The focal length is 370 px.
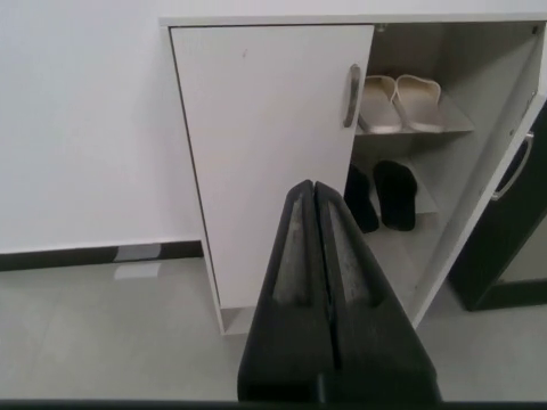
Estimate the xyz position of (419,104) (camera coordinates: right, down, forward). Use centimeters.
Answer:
(29.9, -20.6, 74.9)

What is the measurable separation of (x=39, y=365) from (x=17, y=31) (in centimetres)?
75.5

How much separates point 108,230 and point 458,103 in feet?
3.08

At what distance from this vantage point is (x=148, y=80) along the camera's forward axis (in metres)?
0.77

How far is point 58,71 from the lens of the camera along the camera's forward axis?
0.73 meters

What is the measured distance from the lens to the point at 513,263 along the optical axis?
39.35 inches

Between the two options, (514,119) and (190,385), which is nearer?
(514,119)

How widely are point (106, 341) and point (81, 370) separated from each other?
0.279 feet

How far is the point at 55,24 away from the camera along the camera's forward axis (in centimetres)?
67.8

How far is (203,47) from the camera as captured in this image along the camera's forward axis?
1.644 feet

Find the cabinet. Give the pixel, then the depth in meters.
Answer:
[263, 125], 0.600 meters

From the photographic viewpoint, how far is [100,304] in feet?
3.37

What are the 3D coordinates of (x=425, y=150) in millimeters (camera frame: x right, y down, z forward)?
(376, -134, 905)

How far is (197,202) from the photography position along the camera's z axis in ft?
2.28

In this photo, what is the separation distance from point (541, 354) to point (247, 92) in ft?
3.57

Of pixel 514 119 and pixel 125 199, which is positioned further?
pixel 125 199

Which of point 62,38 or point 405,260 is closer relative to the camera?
point 62,38

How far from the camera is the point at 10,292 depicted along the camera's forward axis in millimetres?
1041
